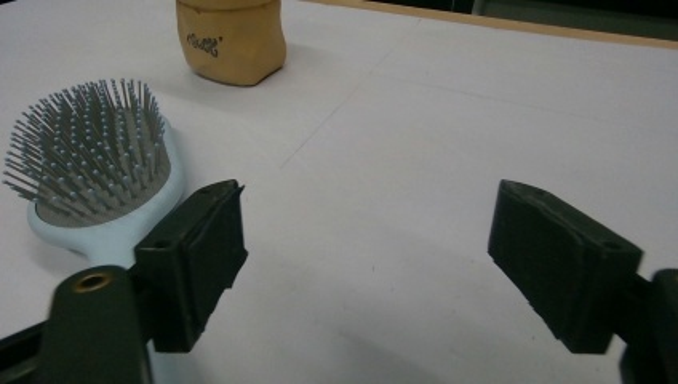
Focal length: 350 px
[INFO] depth of pixel (21,53): 13.1 in.
[INFO] extra depth of pixel (414,36) over pixel (319,348): 8.6 in.
[INFO] extra camera distance pixel (602,39) compared to pixel (499,311): 9.2 in.
[INFO] lens-to-pixel (445,149) distance: 8.5 in.
